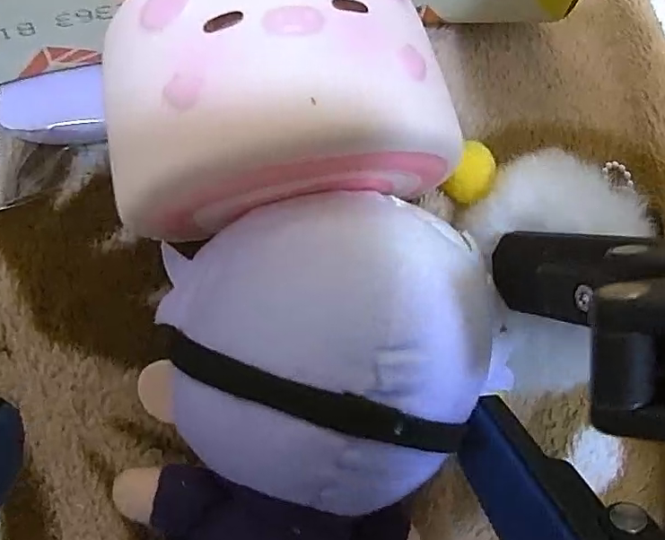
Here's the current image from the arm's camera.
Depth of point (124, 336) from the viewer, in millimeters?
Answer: 130 mm
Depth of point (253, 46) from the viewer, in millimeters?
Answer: 95 mm
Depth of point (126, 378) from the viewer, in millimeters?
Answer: 128 mm
